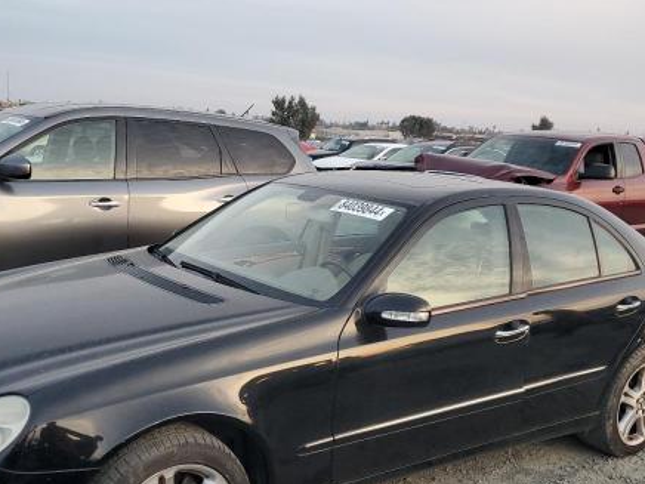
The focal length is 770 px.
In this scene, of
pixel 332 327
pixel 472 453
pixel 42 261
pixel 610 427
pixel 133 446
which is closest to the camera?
pixel 133 446

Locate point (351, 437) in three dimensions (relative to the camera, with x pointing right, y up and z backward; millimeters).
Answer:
(113, -766, -3003)

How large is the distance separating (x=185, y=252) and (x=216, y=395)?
1290 millimetres

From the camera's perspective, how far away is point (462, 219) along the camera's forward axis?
11.6 ft

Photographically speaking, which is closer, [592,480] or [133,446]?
[133,446]

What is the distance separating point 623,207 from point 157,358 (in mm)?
8462

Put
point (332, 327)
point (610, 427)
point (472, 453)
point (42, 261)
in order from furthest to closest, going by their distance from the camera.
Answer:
point (42, 261) → point (610, 427) → point (472, 453) → point (332, 327)

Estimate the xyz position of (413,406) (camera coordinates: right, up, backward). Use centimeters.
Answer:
(37, -68, -318)

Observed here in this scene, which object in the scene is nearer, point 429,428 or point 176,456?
point 176,456

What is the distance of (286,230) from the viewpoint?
3.70 m

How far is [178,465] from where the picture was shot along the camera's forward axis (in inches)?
98.8

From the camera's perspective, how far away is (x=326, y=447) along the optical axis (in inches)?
115

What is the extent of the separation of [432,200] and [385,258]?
18.0 inches

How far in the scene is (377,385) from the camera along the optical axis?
305 centimetres

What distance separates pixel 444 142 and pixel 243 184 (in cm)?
1558

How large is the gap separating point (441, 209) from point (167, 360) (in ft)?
4.87

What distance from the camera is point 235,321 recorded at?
2.87m

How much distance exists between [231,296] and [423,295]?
81 centimetres

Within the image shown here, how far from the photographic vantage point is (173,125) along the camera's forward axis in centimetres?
591

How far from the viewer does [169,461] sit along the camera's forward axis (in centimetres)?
248

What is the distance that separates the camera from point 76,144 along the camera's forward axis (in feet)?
17.9

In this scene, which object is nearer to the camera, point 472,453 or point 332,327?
point 332,327

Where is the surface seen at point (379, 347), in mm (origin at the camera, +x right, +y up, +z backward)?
(223, -414, -3040)
